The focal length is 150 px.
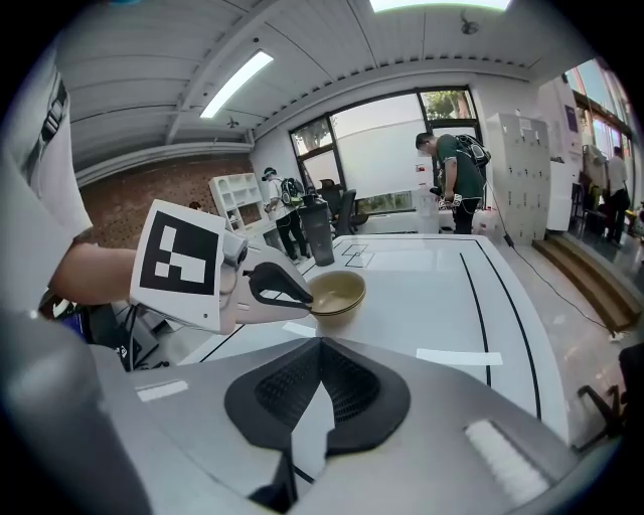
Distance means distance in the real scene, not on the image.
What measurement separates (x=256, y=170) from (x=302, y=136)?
1419 mm

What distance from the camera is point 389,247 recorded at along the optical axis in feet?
1.559

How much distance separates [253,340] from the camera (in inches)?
10.19

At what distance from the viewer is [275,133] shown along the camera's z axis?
2.678 m

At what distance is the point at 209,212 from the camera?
248.1cm

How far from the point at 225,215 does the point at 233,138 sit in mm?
1940

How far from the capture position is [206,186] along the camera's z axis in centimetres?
238.1

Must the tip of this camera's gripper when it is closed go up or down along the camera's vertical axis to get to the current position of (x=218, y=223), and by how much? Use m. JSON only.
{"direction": "up", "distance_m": 0.085}

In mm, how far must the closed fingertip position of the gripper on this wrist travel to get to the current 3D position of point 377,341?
153

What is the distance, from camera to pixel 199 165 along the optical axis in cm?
219.3

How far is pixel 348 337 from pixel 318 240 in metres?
0.281

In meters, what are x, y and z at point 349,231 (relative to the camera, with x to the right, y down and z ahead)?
(0.329, -0.338, 1.729)

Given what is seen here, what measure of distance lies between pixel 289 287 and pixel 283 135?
12.276 feet

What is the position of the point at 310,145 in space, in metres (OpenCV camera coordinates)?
(-0.225, -2.408, 2.717)

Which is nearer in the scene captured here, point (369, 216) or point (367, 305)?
point (367, 305)

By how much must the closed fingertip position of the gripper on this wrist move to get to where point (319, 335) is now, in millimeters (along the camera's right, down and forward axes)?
(4, 74, 139)

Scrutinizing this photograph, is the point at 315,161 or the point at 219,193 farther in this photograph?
the point at 315,161

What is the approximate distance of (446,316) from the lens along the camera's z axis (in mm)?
201

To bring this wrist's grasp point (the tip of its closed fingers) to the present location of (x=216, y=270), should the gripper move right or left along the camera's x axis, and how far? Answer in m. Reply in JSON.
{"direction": "left", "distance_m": 0.076}

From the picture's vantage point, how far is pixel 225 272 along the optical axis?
5.10 inches

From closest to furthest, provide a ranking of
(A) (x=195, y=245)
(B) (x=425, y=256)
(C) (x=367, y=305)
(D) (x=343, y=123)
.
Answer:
(A) (x=195, y=245), (C) (x=367, y=305), (B) (x=425, y=256), (D) (x=343, y=123)

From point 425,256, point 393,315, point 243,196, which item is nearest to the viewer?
point 393,315

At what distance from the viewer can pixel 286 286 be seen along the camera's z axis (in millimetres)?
207

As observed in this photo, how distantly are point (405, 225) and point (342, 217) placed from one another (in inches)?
66.55

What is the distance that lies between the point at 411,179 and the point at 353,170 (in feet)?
3.550

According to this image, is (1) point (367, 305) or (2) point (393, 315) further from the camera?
(1) point (367, 305)

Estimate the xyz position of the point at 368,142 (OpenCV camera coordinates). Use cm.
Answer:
(86.0, -215.3, 228.2)
